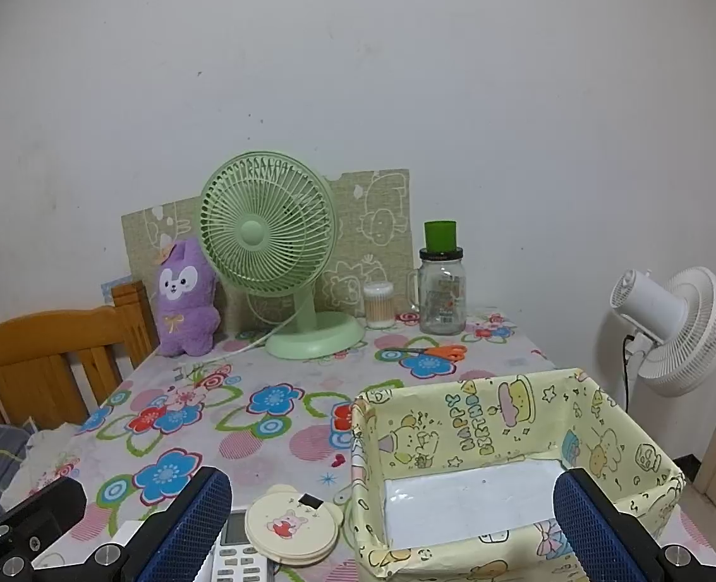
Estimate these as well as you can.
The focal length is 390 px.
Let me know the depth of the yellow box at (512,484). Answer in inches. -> Roughly 10.8 in.
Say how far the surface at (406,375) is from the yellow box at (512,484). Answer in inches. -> Close to 9.7 in.
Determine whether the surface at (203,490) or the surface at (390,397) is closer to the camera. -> The surface at (203,490) sits closer.
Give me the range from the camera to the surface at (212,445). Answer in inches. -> 15.6 in from the camera.
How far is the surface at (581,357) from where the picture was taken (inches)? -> 31.5 in from the camera.
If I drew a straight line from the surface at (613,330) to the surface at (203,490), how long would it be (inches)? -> roughly 37.4 in
